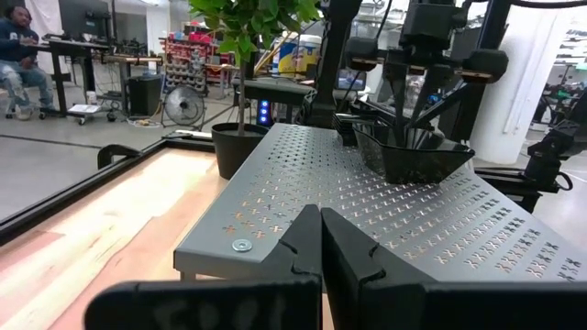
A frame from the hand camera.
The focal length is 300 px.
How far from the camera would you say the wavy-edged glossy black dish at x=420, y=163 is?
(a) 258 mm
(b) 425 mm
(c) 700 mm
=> a
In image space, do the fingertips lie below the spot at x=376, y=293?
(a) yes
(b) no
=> b
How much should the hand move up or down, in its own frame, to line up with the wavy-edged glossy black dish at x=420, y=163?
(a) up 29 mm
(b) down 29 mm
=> b
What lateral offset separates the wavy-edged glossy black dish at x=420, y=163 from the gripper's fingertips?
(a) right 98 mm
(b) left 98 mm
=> a
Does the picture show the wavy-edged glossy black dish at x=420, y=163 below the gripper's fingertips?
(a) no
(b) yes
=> a
